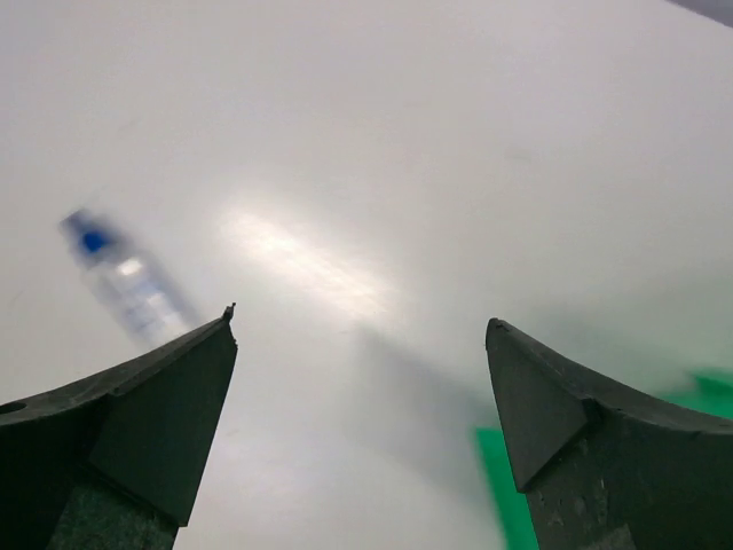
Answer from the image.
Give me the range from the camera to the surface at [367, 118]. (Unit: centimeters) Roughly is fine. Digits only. 33
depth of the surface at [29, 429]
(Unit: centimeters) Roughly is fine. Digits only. 6
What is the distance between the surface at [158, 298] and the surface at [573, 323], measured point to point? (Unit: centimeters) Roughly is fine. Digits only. 29
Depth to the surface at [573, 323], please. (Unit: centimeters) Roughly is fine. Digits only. 29
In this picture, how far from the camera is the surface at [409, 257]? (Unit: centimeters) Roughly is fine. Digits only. 31
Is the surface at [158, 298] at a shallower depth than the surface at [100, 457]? no
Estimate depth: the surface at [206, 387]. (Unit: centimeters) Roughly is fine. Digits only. 12
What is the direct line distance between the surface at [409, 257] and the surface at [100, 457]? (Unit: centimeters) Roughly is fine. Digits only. 25
